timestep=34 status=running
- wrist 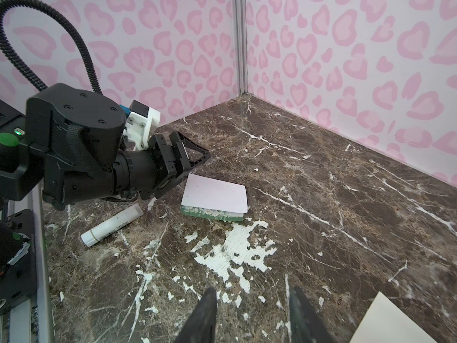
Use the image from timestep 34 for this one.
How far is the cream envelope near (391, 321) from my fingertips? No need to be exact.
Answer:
29 centimeters
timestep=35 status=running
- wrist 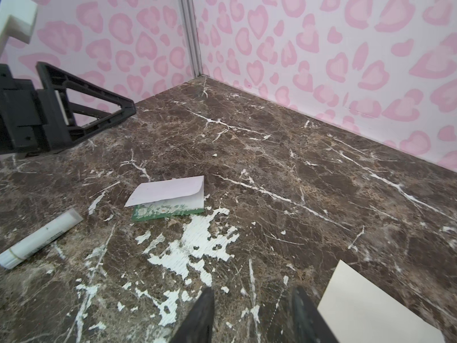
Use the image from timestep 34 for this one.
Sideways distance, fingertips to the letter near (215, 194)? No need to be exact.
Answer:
7 centimeters to the left
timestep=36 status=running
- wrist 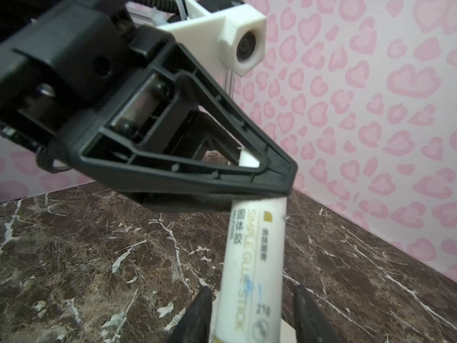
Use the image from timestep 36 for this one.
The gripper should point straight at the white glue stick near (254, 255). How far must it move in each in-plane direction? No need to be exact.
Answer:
0 centimeters to the right, 2 centimeters up
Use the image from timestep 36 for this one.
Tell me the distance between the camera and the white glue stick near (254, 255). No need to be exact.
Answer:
8 centimeters
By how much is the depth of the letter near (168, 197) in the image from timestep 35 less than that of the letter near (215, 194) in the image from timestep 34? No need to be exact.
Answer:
6 centimeters
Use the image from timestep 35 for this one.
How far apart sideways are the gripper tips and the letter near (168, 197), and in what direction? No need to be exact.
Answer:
14 centimeters to the left
